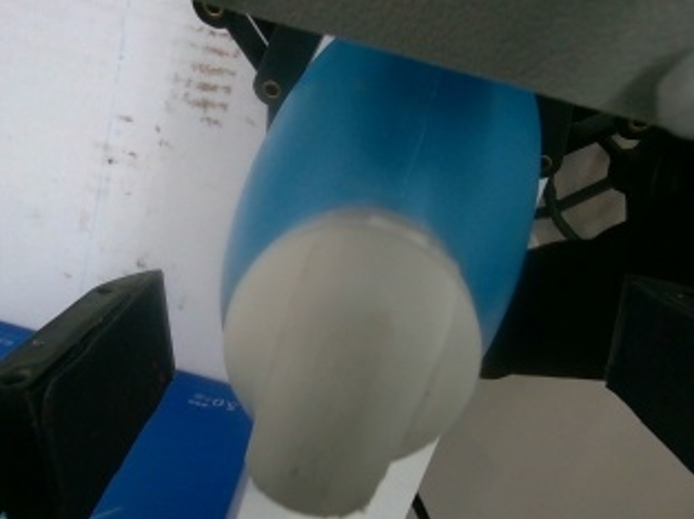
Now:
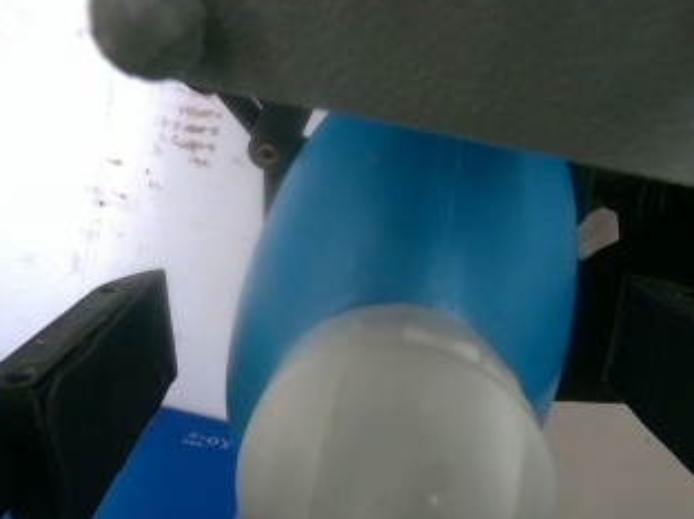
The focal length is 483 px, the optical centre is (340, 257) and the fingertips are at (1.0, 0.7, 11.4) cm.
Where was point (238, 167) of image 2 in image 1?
[250, 127]
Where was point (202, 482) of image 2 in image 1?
[210, 447]
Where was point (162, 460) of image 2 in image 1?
[172, 426]
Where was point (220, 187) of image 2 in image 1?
[231, 148]
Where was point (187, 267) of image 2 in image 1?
[195, 228]
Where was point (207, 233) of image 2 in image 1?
[216, 195]
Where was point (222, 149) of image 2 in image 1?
[235, 109]
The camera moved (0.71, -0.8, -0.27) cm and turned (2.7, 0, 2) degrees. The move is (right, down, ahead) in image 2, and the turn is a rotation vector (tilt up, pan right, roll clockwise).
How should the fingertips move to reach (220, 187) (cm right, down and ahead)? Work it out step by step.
Match in image 1: (231, 148)
Lens distortion: small
Without the rotation = (231, 148) rotated by (-2.7, 0, -2) degrees = (229, 175)
Disparity in y = 175 - 187 = -12 px
Pixels from centre = 175 - 257 = -82 px
Depth = (focal length * move down - pixels from centre * move ahead) / disparity = (483 * (-0.8) - (-82) * (-0.27)) / (-12) = (-386.4 - 22.14) / (-12) = -408.54 / (-12) = 34.0 cm
Right of the camera = (x - centre x) * depth / focal length = (220 - 340) * 34.0 / 483 = -8.4 cm
Down from the camera = (y - centre y) * depth / focal length = (187 - 257) * 34.0 / 483 = -4.9 cm
Offset = (right, down, depth) - fingertips = (-8.4, -4.9, 34.0) - (1.0, 0.7, 11.4) = (-9.4, -5.6, 22.6) cm
Between the fingers? no
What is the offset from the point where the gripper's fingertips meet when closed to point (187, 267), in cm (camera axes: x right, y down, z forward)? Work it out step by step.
Match in image 1: (195, 228)
Lens distortion: small
Without the rotation = (195, 228) rotated by (-2.7, 0, -2) degrees = (195, 256)
Disparity in y = 256 - 267 = -11 px
Pixels from centre = 256 - 257 = -1 px
Depth = (focal length * move down - pixels from centre * move ahead) / disparity = (483 * (-0.8) - (-1) * (-0.27)) / (-11) = (-386.4 - 0.27) / (-11) = -386.67 / (-11) = 35.2 cm
Right of the camera = (x - centre x) * depth / focal length = (187 - 340) * 35.2 / 483 = -11.2 cm
Down from the camera = (y - centre y) * depth / focal length = (267 - 257) * 35.2 / 483 = 0.7 cm
Offset = (right, down, depth) - fingertips = (-11.2, 0.7, 35.2) - (1.0, 0.7, 11.4) = (-12.2, 0.0, 23.8) cm
Between the fingers? no
